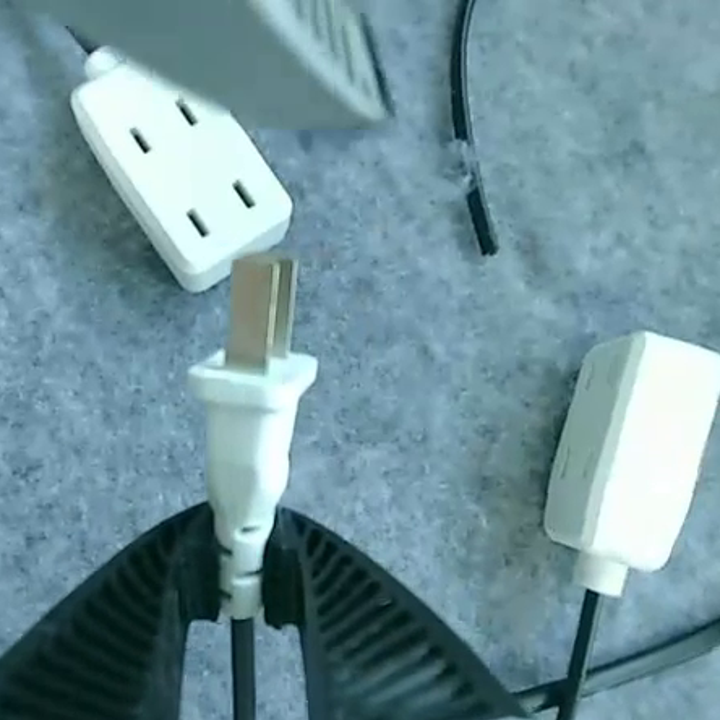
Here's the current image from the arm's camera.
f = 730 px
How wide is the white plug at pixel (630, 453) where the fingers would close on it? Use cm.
3.0 cm

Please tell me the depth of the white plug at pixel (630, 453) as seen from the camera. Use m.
0.153 m

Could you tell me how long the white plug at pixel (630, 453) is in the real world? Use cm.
5.7 cm

